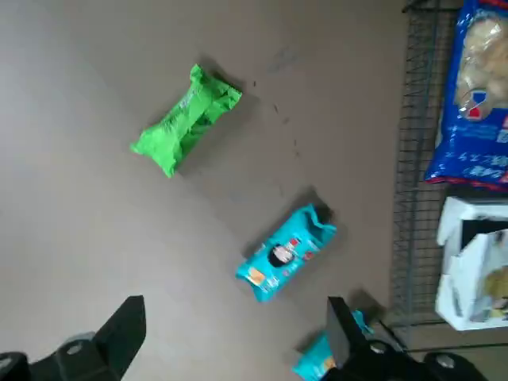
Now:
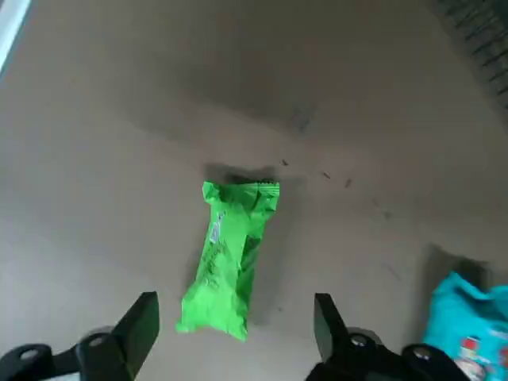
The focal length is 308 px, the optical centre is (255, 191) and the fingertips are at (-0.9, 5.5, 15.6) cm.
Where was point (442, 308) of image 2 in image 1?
[292, 219]
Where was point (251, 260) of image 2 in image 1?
[200, 131]
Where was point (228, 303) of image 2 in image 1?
[171, 147]
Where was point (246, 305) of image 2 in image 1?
[182, 155]
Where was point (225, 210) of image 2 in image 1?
[199, 90]
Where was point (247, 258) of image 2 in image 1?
[198, 129]
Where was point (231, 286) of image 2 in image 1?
[178, 137]
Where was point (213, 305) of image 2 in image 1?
[161, 143]
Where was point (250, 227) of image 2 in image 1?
[209, 109]
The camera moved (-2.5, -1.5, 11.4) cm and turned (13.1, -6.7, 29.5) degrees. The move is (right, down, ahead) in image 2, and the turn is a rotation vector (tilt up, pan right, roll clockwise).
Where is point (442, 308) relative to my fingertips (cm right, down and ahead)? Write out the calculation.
Same point in image 1: (292, 219)
Lens distortion: small
With the camera's turn undone = (292, 219) rotated by (-13.1, 6.7, -29.5) degrees = (358, 258)
Shift in x = 358 - 442 = -84 px
Pixels from centre = 358 - 255 = 103 px
Depth = (focal length × move right - pixels from centre × move ahead) / shift = (308 × (-2.5) - 103 × 11.4) / (-84) = (-770 - 1174.2) / (-84) = -1944.2 / (-84) = 23.1 cm
Right of the camera ≈ 14.2 cm
Down from the camera ≈ 8.8 cm
Offset = (right, down, depth) - fingertips = (14.2, 8.8, 23.1) - (-0.9, 5.5, 15.6) = (15.1, 3.3, 7.5) cm
Is that point where the fingertips would close? no
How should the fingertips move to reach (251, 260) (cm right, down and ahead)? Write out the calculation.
Same point in image 1: (200, 131)
Lens distortion: small
With the camera's turn undone = (200, 131) rotated by (-13.1, 6.7, -29.5) degrees = (231, 224)
Shift in y = 224 - 260 = -36 px
Pixels from centre = 224 - 191 = 33 px
Depth = (focal length × move down - pixels from centre × move ahead) / shift = (308 × (-1.5) - 33 × 11.4) / (-36) = (-462 - 376.2) / (-36) = -838.2 / (-36) = 23.3 cm
Right of the camera = (x - centre x) × depth / focal length = (251 - 255) × 23.3 / 308 = -0.3 cm
Down from the camera = (y - centre y) × depth / focal length = (260 - 191) × 23.3 / 308 = 5.2 cm
Offset = (right, down, depth) - fingertips = (-0.3, 5.2, 23.3) - (-0.9, 5.5, 15.6) = (0.6, -0.3, 7.7) cm
Is that point where the fingertips would close? no
